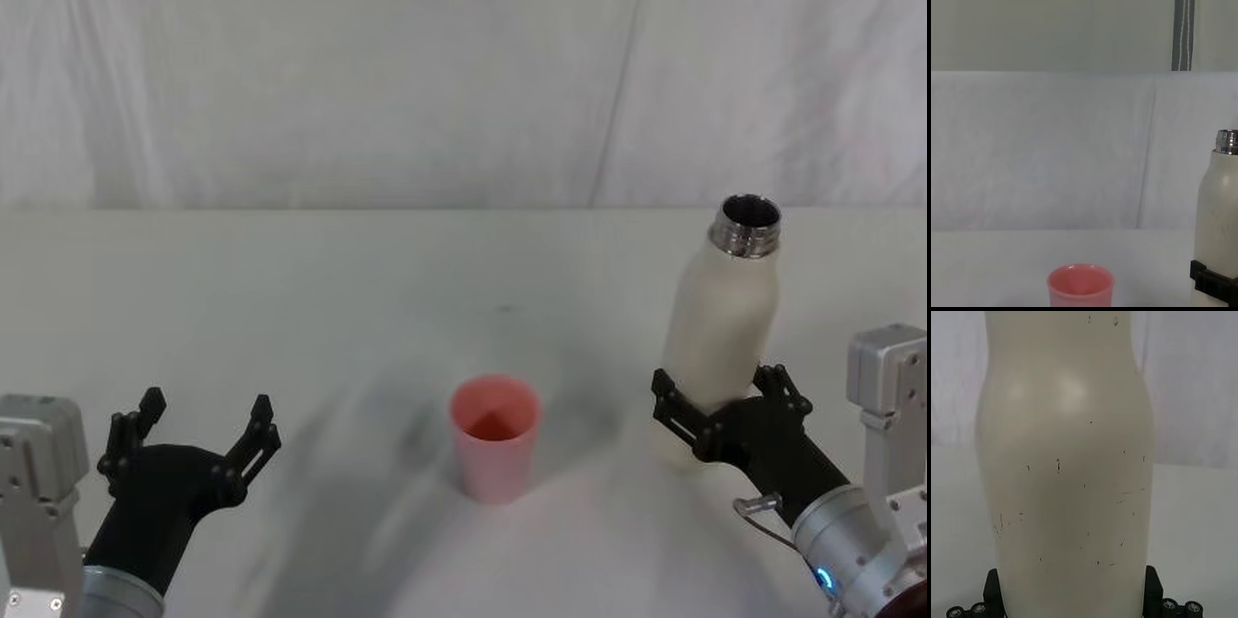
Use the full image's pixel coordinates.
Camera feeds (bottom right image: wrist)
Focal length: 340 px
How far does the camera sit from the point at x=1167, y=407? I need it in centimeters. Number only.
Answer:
50.2
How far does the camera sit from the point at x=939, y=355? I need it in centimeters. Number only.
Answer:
57.9
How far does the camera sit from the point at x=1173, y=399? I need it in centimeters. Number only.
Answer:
49.6
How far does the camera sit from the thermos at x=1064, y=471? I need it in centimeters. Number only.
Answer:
10.6
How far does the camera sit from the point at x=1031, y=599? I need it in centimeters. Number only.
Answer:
13.3
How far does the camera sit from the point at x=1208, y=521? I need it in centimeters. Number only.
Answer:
35.8
